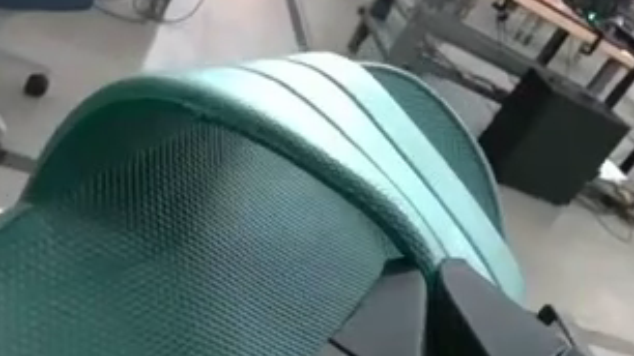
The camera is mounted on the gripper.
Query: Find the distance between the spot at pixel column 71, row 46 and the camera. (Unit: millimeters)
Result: 2445 mm
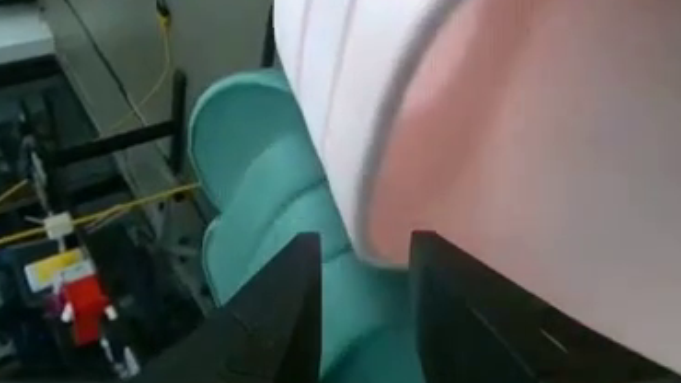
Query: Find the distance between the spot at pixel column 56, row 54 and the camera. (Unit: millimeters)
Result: 4900 mm
